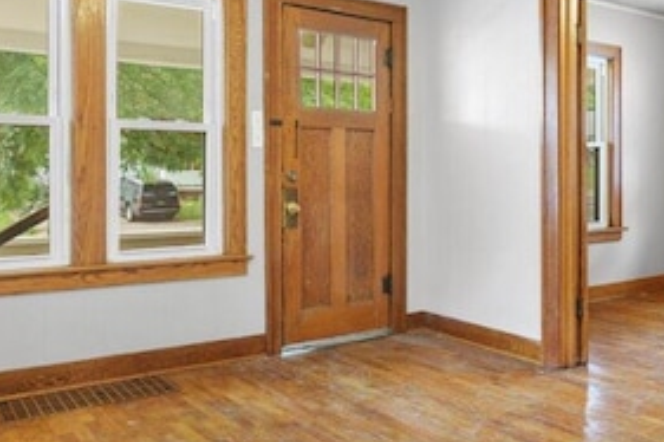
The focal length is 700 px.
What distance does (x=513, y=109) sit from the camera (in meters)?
4.33

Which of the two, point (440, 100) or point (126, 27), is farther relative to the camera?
point (440, 100)

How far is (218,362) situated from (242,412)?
88cm

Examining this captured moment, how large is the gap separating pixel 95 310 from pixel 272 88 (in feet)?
5.52

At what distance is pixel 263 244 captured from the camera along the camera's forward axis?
4402 millimetres

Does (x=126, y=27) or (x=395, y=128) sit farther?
(x=395, y=128)

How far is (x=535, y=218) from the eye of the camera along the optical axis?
166 inches

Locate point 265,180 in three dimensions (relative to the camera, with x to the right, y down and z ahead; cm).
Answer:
(-41, -26, 439)

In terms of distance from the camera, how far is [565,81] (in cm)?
405

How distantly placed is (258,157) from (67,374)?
1.63 meters

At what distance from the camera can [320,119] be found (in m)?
4.59

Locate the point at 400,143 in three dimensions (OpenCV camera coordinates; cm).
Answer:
(50, -57, 495)

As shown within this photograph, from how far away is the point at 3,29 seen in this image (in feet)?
11.8

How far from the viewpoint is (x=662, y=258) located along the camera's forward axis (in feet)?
21.5

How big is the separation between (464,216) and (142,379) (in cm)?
231

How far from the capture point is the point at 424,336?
4.90 metres

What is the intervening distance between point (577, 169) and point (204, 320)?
7.91 ft

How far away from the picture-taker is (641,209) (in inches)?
251

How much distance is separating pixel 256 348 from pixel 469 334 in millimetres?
1440

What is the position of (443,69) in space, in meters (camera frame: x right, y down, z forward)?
(0.80, -1.09, 4.91)

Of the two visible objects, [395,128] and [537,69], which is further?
[395,128]
